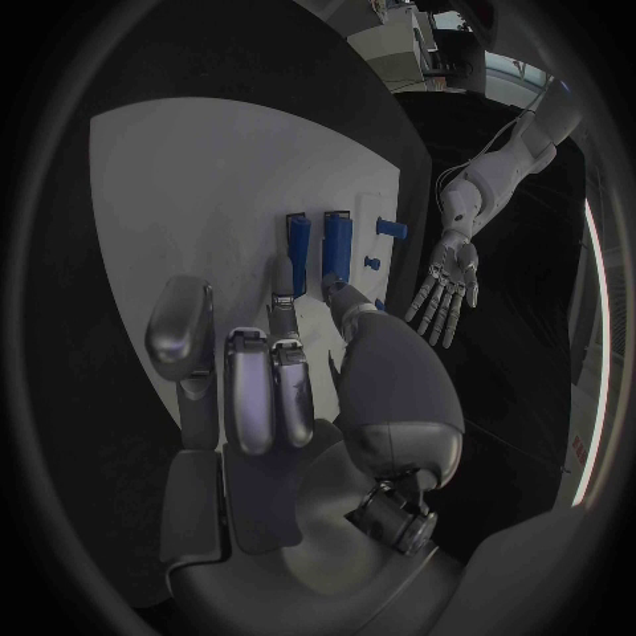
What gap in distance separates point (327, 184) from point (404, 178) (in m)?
0.275

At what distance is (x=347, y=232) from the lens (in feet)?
0.506

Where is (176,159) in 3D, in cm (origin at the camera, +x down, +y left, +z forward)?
(-7.5, 8.1, 7.0)

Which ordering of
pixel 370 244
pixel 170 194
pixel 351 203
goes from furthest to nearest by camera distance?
1. pixel 370 244
2. pixel 351 203
3. pixel 170 194

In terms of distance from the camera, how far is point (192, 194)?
3.34 inches

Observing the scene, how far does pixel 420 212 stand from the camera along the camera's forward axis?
1.546ft

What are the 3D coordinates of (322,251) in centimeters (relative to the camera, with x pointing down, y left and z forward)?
(-5.0, -0.8, 16.3)

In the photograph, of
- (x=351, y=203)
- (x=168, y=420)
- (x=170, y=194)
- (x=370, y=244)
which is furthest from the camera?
(x=370, y=244)

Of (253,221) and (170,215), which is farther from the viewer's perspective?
(253,221)

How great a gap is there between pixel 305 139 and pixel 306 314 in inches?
5.58

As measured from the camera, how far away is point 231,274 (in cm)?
12.1

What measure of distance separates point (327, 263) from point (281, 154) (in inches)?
3.41

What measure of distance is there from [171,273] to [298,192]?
114mm

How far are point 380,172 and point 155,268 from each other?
0.298 metres

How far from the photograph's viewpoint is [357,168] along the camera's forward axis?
0.625 ft

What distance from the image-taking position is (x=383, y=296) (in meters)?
0.362

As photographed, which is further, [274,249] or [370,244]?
[370,244]

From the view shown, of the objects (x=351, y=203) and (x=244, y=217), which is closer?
(x=244, y=217)

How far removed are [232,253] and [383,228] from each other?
0.211 metres

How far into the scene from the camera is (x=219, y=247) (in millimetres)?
108

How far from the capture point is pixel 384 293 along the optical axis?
0.365m

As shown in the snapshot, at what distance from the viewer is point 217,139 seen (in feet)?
0.275

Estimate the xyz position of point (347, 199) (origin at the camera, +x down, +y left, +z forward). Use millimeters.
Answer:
(-112, -40, 192)
